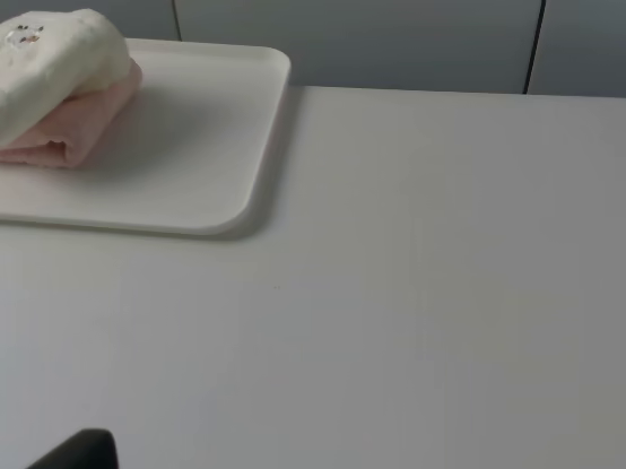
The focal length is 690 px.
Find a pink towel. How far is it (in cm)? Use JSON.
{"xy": [79, 124], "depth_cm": 52.0}
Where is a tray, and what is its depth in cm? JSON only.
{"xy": [215, 147], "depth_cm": 57.6}
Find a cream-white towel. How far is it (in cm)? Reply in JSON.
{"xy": [52, 61], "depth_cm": 48.8}
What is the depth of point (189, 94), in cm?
62.3
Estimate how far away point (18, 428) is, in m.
0.397
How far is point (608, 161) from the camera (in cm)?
57.0
